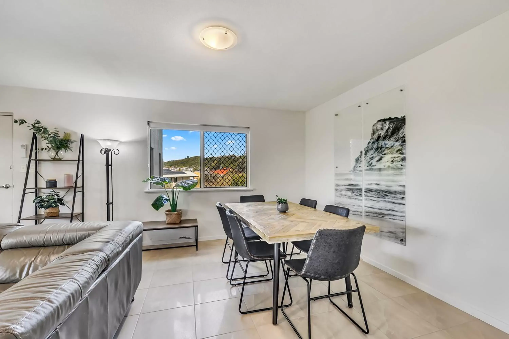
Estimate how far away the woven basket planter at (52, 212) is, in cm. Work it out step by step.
Endpoints: (43, 212), (59, 211)
True span ≈ 22.1 cm
Span in pixels = √((59 - 43)² + (212 - 211)²) = 16 px
Focal length ≈ 220 px
Distance = focal length × true span / span in pixels = 220 × 22.1 / 16 = 303.9 cm
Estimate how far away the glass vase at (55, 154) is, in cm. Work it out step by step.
Endpoints: (47, 153), (64, 155)
True span ≈ 25.5 cm
Span in pixels = √((64 - 47)² + (155 - 153)²) = 17 px
Distance = focal length × true span / span in pixels = 220 × 25.5 / 17 = 330.0 cm
